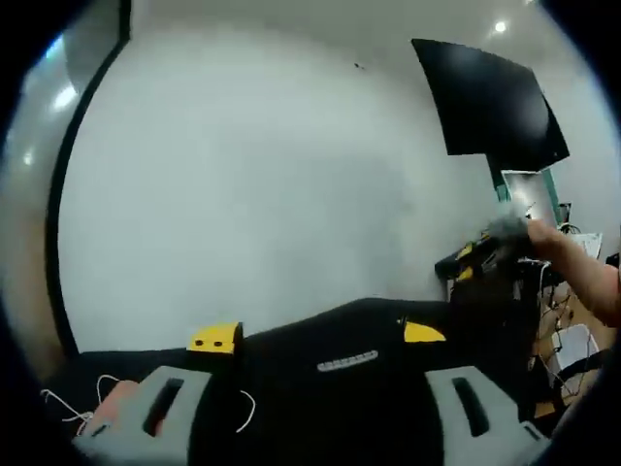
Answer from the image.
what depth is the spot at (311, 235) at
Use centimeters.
about 79.0 cm

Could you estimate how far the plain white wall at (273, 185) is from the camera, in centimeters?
about 73.9 cm

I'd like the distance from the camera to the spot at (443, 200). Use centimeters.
about 140.9 cm

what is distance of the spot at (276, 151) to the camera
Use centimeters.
about 76.3 cm

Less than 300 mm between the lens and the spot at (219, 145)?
nope

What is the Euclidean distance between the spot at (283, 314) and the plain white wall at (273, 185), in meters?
about 0.469 m

